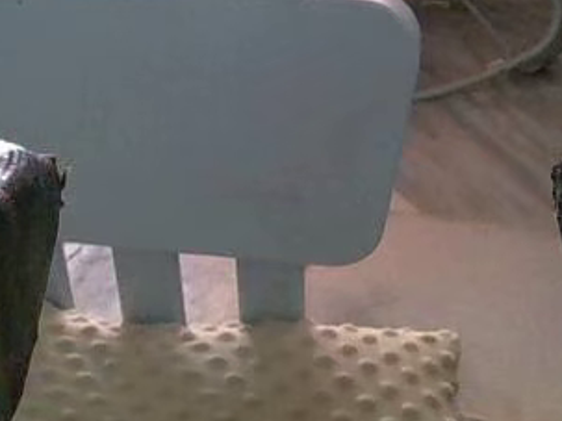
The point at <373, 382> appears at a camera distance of 512 millimetres.
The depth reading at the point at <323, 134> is 467 millimetres.
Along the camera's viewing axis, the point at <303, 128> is 467 millimetres out.
